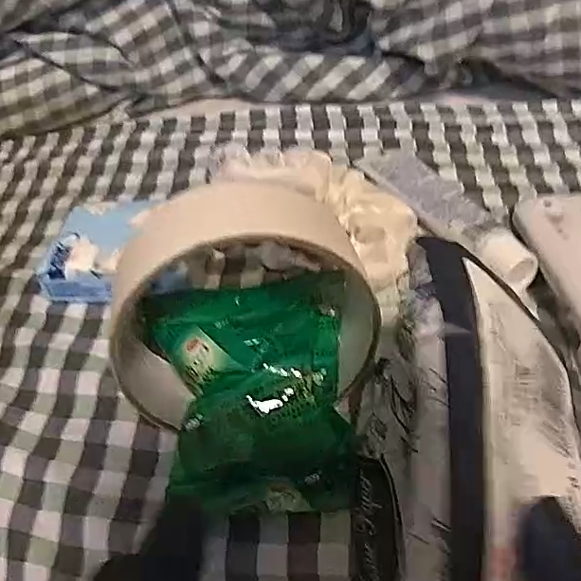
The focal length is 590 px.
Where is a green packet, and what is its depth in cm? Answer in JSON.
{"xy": [265, 440], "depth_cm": 15.5}
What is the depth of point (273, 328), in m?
0.17
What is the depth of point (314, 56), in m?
0.34
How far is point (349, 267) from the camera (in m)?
0.16
